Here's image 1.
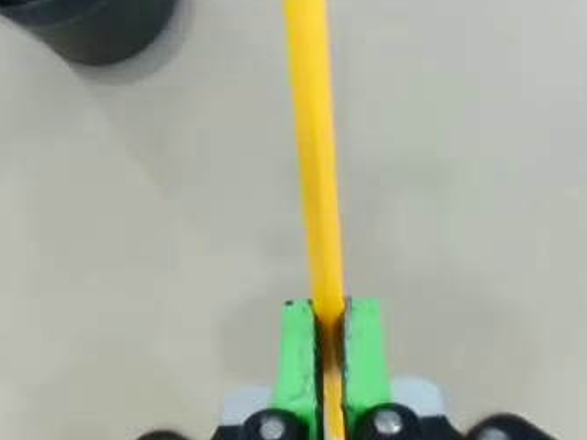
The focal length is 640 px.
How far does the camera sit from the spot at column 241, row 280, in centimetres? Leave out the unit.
31.4
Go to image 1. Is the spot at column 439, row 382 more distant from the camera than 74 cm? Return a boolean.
false
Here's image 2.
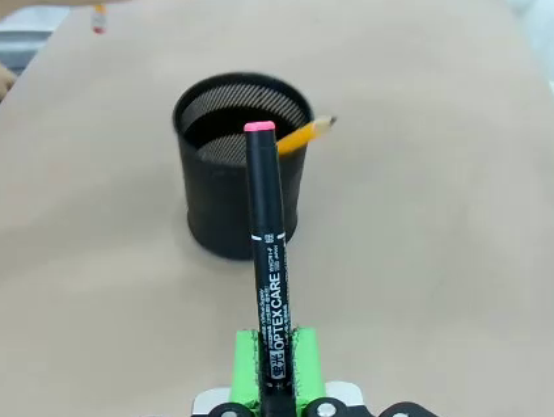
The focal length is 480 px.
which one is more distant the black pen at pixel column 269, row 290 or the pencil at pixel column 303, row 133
pencil
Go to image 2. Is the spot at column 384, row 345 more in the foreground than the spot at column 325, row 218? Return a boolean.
true
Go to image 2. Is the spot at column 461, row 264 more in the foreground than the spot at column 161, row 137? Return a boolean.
true
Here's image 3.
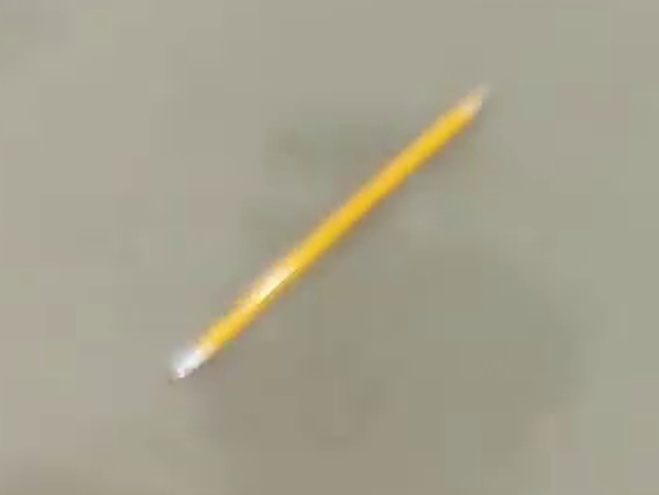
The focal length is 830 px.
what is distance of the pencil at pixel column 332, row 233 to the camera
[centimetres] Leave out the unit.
34.9
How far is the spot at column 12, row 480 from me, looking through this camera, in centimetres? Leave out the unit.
34.7
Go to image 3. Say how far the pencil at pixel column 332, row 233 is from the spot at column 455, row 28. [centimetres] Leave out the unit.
10.2
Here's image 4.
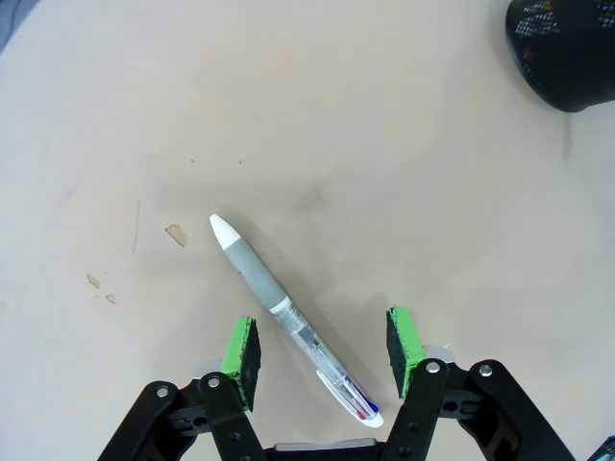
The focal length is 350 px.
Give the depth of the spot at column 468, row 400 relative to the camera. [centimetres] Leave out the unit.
9.1
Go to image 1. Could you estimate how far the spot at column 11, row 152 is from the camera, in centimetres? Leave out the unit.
31.7
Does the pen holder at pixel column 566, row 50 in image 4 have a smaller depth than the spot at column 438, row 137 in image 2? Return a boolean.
true
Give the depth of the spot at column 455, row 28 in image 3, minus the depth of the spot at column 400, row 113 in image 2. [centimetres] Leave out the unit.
-7.8
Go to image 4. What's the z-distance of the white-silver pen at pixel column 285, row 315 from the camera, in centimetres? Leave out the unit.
16.0
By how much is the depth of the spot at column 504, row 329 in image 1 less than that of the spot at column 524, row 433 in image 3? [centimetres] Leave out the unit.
5.0
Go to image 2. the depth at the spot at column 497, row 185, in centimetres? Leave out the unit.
38.3
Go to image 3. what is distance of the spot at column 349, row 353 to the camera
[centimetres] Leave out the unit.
35.3
